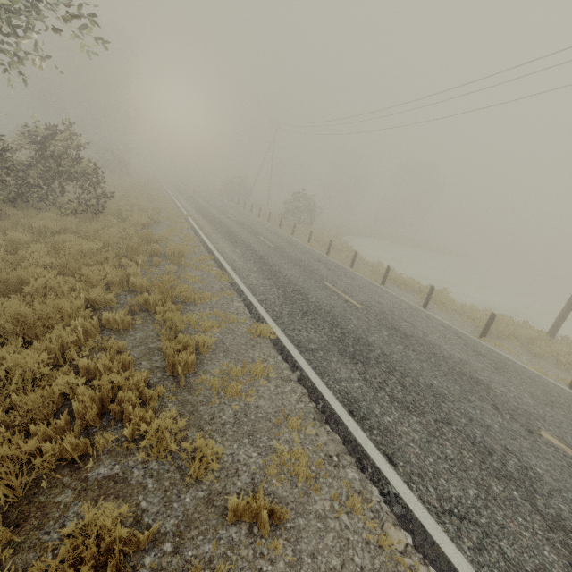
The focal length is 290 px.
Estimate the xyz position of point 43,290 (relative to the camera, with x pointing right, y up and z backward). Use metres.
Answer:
(-4.87, -0.10, -5.73)

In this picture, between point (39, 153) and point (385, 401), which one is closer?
point (385, 401)

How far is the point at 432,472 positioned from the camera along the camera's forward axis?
154 inches

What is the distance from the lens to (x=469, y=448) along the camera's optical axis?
4.46m

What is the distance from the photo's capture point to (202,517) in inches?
115

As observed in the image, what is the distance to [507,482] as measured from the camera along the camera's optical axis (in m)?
4.00

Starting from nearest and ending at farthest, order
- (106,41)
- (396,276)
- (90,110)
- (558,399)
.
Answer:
(106,41), (558,399), (396,276), (90,110)

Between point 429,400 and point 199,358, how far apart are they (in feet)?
14.4

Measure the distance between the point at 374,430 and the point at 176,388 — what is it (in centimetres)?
316

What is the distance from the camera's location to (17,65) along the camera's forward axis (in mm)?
6547

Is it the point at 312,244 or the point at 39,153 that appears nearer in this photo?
the point at 39,153

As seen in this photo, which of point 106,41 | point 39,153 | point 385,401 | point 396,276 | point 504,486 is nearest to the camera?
point 504,486

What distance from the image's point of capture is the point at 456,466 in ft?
13.3

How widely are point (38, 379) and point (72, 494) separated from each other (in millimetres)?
2178

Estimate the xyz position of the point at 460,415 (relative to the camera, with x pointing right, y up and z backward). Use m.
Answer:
(3.16, -2.34, -5.18)

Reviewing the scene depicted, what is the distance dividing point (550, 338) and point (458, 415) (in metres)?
9.02

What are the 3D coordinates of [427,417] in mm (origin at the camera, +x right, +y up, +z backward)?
(2442, -2272, -4930)

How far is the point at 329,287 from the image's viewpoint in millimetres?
10758

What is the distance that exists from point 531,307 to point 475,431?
22.8m

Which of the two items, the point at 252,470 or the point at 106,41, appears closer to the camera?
the point at 252,470

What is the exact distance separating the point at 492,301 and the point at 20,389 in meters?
23.7

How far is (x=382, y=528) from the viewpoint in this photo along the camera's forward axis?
10.6ft
